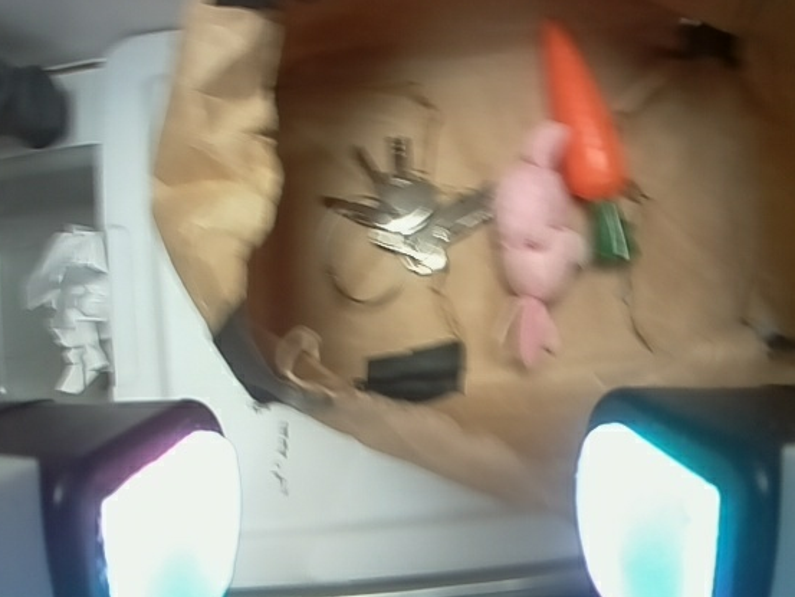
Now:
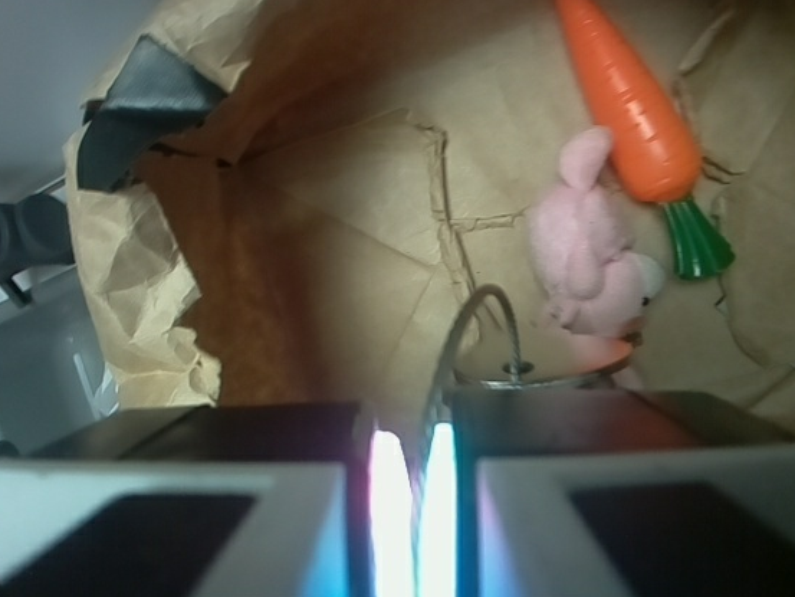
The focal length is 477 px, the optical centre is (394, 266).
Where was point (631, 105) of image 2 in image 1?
[589, 121]
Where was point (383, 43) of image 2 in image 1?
[409, 30]
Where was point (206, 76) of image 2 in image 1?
out of view
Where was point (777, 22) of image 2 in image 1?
[694, 98]
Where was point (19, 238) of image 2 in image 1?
[15, 97]
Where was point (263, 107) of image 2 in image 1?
[301, 46]
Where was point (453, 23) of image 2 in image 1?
[466, 33]
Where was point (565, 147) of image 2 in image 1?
[537, 133]
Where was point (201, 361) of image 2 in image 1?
[267, 172]
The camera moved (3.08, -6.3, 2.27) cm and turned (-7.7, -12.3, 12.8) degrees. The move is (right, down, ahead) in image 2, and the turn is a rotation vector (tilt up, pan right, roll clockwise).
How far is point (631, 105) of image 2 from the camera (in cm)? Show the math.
Same point in image 1: (589, 121)
Lens distortion: small
Without the rotation = (589, 121) rotated by (7.7, 12.3, -12.8) degrees = (685, -36)
Disparity in y = -36 - 105 = -141 px
Pixels from centre = -36 - 266 = -302 px
Depth = (focal length · move down - pixels from centre · move ahead) / disparity = (477 · (-6.3) - (-302) · 2.27) / (-141) = (-3005.1 - (-685.54)) / (-141) = -2319.56 / (-141) = 16.5 cm
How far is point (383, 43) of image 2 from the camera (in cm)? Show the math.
Same point in image 1: (409, 30)
Lens distortion: small
Without the rotation = (409, 30) rotated by (7.7, 12.3, -12.8) degrees = (452, -70)
Disparity in y = -70 - 43 = -113 px
Pixels from centre = -70 - 266 = -336 px
Depth = (focal length · move down - pixels from centre · move ahead) / disparity = (477 · (-6.3) - (-336) · 2.27) / (-113) = (-3005.1 - (-762.72)) / (-113) = -2242.38 / (-113) = 19.8 cm
